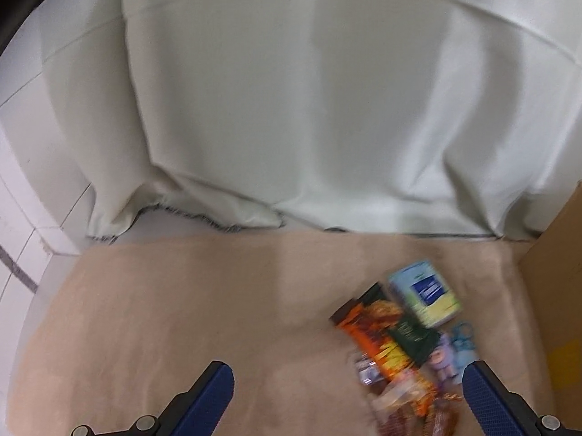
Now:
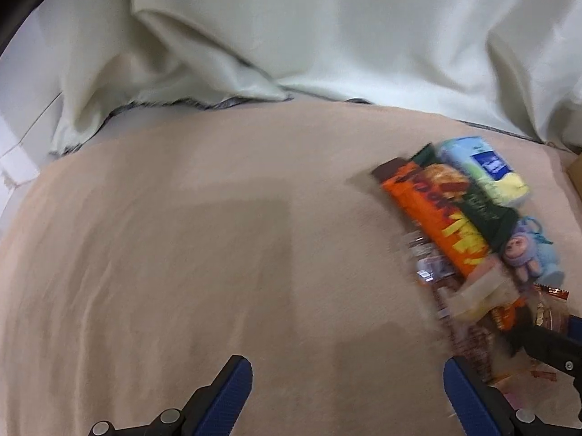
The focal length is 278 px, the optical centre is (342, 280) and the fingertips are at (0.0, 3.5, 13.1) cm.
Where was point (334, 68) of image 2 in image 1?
[318, 191]
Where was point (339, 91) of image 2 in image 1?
[321, 216]
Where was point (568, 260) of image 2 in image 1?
[497, 354]
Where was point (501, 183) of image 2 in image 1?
[432, 307]
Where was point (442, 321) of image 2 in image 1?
[372, 410]
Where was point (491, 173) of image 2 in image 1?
[426, 299]
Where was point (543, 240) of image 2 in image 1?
[466, 346]
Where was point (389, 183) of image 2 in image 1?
[341, 325]
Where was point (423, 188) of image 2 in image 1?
[364, 328]
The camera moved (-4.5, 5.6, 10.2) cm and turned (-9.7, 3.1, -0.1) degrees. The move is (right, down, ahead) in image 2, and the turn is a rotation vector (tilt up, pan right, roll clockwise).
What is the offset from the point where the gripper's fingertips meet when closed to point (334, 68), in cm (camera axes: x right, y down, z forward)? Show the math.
Match in image 1: (318, 191)
Lens distortion: too large to triangulate
Depth by eye ≈ 22.0 cm
Right of the camera ≈ -0.8 cm
Down from the camera ≈ -21.5 cm
Offset = (right, down, depth) - fingertips = (-0.8, -21.5, 22.0) - (0.0, 3.5, 13.1) = (-0.8, -25.0, 8.9) cm
Between the fingers? no
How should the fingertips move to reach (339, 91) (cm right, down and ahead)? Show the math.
Match in image 1: (321, 216)
Lens distortion: too large to triangulate
Depth by eye ≈ 24.3 cm
Right of the camera ≈ -0.3 cm
Down from the camera ≈ -19.9 cm
Offset = (right, down, depth) - fingertips = (-0.3, -19.9, 24.3) - (0.0, 3.5, 13.1) = (-0.3, -23.4, 11.2) cm
Between the fingers? no
